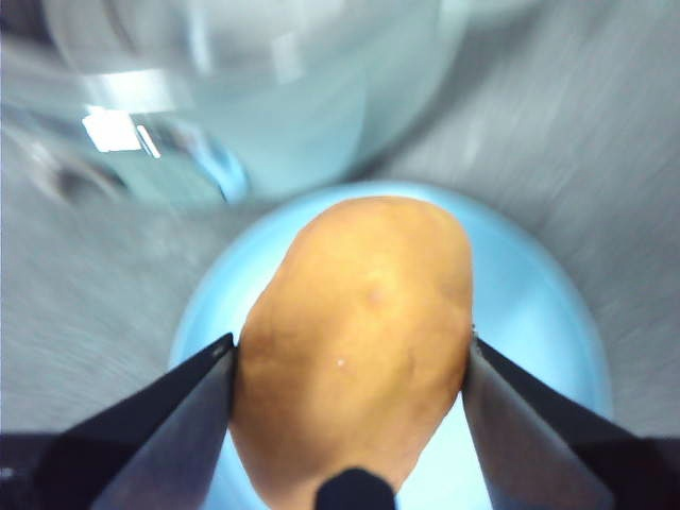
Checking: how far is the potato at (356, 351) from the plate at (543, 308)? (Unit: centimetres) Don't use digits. Seventeen centimetres
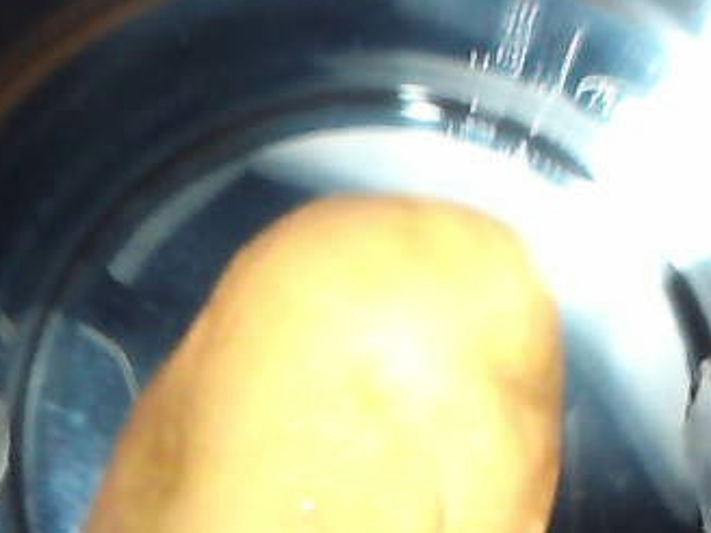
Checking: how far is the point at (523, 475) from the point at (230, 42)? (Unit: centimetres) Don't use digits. Ten centimetres
